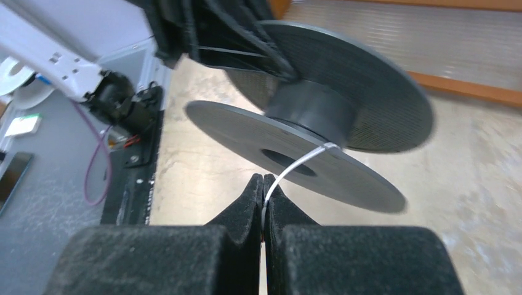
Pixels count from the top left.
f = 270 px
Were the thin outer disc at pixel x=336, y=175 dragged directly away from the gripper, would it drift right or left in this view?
right

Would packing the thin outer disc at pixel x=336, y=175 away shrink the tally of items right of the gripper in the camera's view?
yes

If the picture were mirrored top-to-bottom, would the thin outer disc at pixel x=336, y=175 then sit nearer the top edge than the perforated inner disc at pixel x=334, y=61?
yes

